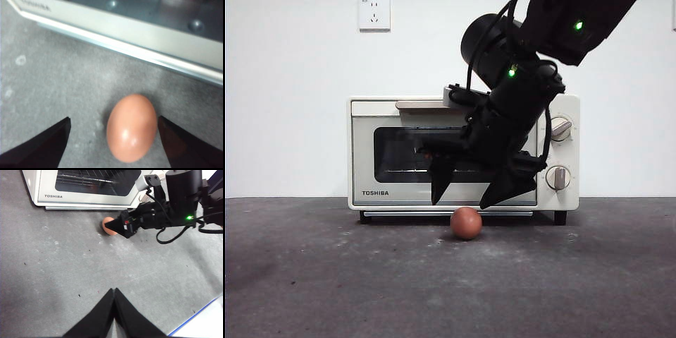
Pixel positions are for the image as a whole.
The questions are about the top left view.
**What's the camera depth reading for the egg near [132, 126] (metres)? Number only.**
0.132

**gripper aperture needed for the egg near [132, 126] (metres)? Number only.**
0.044

